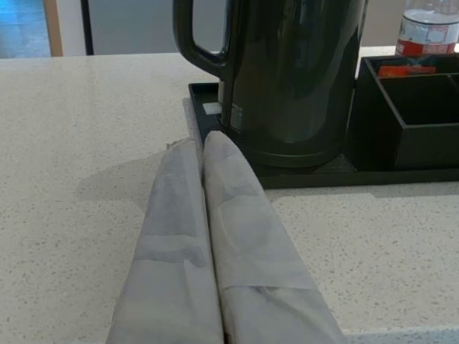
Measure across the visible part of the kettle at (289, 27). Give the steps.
Real span ≈ 18.8 cm
Opposite edges: (173, 2), (359, 43)
Span in the image = √((359 − 173)² + (43 − 2)²) = 190 px
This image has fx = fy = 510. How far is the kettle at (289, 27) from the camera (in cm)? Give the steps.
Distance = focal length × real span / span in the image = 510 × 18.8 / 190 = 50.5 cm
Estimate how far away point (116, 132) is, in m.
0.641
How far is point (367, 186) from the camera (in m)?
0.530
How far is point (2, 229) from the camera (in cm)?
48.1
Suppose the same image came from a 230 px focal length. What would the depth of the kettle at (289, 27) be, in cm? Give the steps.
Distance = focal length × real span / span in the image = 230 × 18.8 / 190 = 22.8 cm
